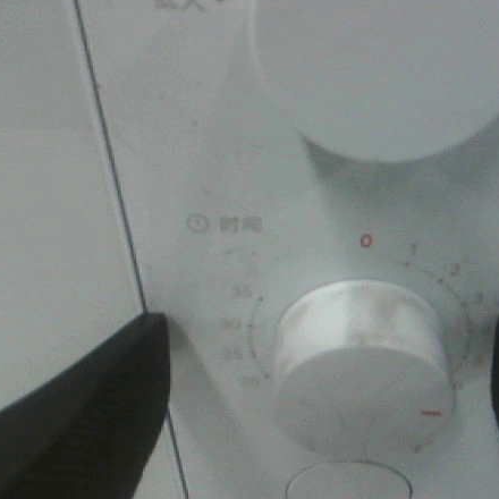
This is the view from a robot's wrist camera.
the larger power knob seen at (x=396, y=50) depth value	72 millimeters
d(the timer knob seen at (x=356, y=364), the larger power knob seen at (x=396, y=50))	60 millimeters
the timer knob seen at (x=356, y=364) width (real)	34 millimeters
